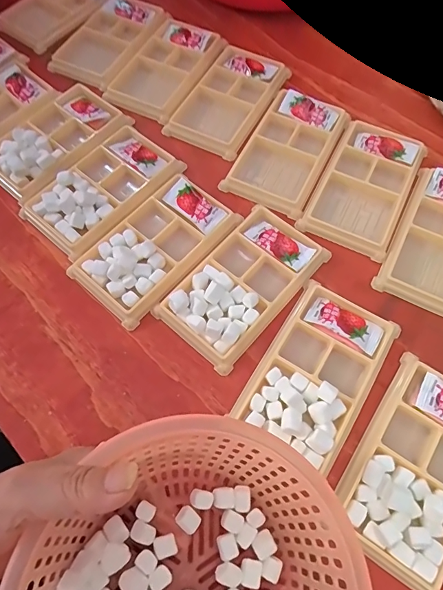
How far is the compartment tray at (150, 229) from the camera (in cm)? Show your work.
Edges: (205, 192), (97, 300)
True size ~ 12.9 cm
Size in the image = sqrt((205 - 97)**2 + (300 - 192)**2) = 153 px
Focal length ~ 400 px
Depth = focal length * true size / size in the image = 400 * 12.9 / 153 = 33.7 cm
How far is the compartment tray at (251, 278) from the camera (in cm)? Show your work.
Edges: (293, 227), (188, 344)
True size ~ 12.7 cm
Size in the image = sqrt((293 - 188)**2 + (344 - 227)**2) = 157 px
Depth = focal length * true size / size in the image = 400 * 12.7 / 157 = 32.4 cm
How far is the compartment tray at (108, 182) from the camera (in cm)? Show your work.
Edges: (44, 235), (155, 143)
True size ~ 13.1 cm
Size in the image = sqrt((155 - 44)**2 + (235 - 143)**2) = 144 px
Depth = focal length * true size / size in the image = 400 * 13.1 / 144 = 36.4 cm
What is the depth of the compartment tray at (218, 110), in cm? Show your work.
Edges: (258, 55), (196, 147)
True size ~ 11.4 cm
Size in the image = sqrt((258 - 196)**2 + (147 - 55)**2) = 111 px
Depth = focal length * true size / size in the image = 400 * 11.4 / 111 = 41.1 cm
